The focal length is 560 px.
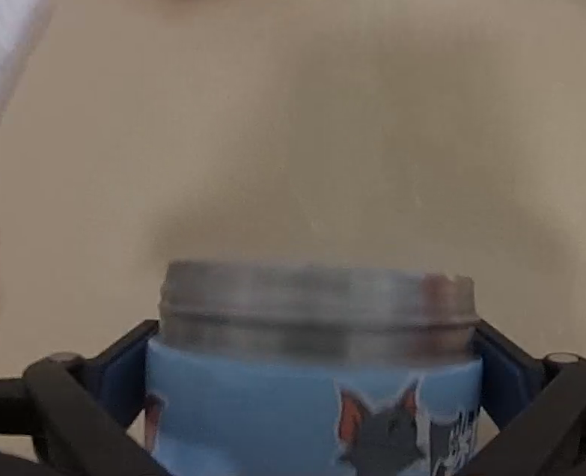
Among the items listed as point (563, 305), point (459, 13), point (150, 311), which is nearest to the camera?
point (563, 305)

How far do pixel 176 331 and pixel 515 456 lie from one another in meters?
0.07

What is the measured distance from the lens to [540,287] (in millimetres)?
194

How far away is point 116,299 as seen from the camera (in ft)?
0.73

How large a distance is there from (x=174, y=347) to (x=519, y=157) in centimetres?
16.8

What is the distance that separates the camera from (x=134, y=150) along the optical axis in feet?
0.82

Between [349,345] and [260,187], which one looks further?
[260,187]

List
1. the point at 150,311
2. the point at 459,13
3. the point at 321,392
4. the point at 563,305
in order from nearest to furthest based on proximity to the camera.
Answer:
the point at 321,392
the point at 563,305
the point at 150,311
the point at 459,13

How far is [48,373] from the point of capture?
8.9 cm

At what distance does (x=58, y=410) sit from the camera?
2.99 inches

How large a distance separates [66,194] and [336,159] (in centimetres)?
12.8

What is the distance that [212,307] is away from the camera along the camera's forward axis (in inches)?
4.11

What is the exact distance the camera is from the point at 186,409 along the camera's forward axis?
10.1 centimetres

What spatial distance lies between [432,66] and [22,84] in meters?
0.23

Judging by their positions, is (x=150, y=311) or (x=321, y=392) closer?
(x=321, y=392)

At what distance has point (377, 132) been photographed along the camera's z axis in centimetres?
23.1

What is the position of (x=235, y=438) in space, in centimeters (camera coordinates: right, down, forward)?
(-1.1, 3.6, 9.6)

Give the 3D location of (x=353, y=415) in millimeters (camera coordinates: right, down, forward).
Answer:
(10, 31, 94)

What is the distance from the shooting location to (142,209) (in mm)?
238

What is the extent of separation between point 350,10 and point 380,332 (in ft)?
0.68

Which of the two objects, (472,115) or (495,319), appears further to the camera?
(472,115)

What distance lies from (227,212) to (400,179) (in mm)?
73

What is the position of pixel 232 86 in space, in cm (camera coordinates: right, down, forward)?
(-2.9, -7.1, 25.5)
